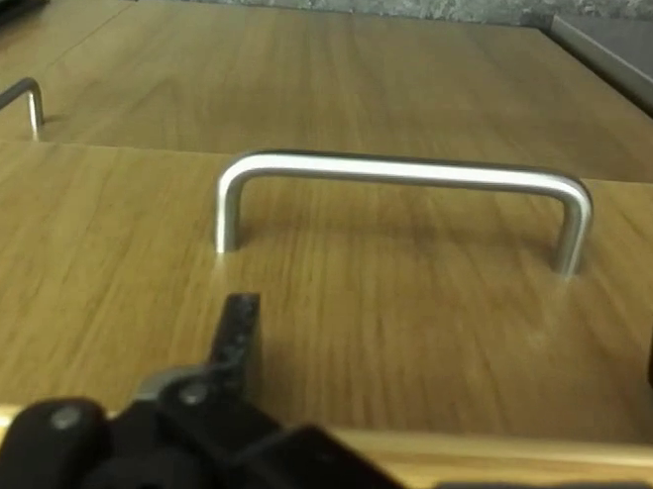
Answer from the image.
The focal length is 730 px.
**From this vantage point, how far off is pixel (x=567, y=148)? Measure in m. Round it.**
0.49 m.

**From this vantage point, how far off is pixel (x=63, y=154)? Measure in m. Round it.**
0.27 m.

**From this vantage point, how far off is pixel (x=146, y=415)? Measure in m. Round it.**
0.12 m.

